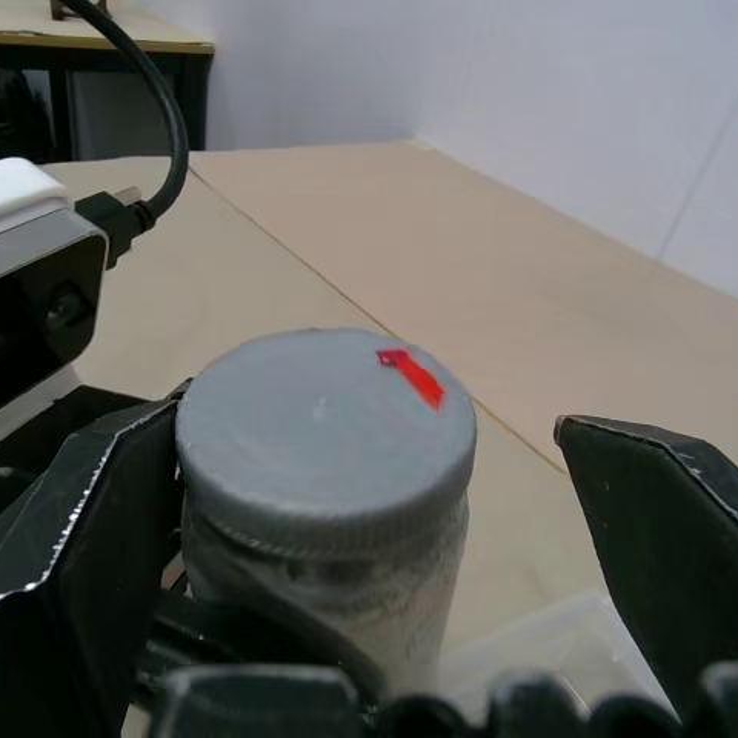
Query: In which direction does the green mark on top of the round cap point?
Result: The mark is red, not green.
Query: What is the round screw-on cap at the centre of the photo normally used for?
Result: It is normally used to close a container and keep its contents inside.
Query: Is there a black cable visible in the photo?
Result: Yes, a black cable is visible.
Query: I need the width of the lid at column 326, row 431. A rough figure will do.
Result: 4cm
